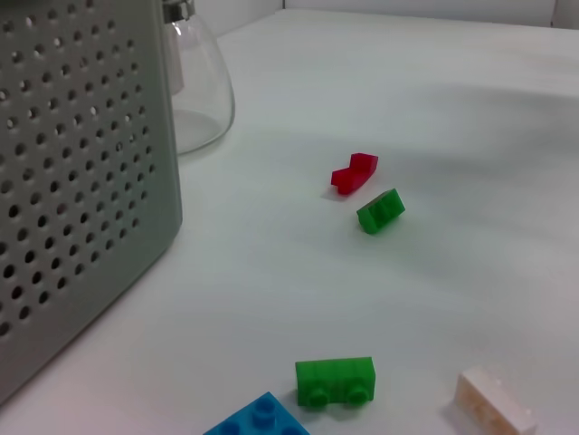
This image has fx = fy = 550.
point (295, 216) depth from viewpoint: 35.4cm
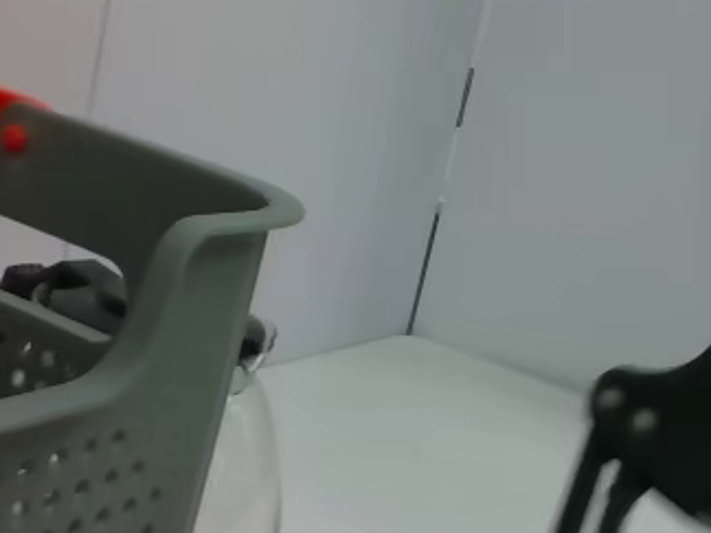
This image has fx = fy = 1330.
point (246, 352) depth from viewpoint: 50.2cm
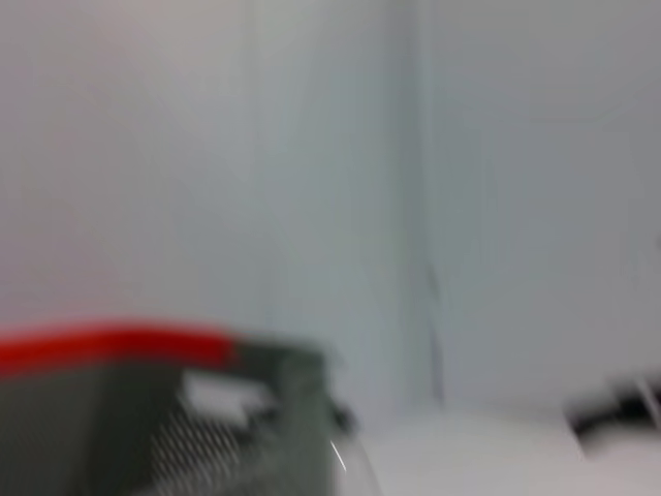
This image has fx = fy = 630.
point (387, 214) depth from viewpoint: 90.5cm
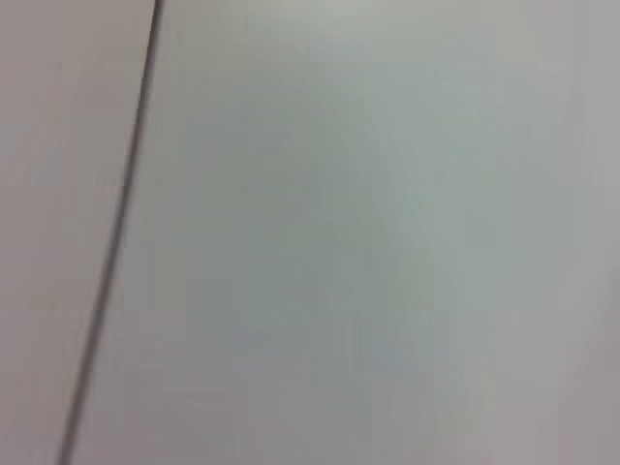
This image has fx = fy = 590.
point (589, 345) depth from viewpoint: 63.4cm
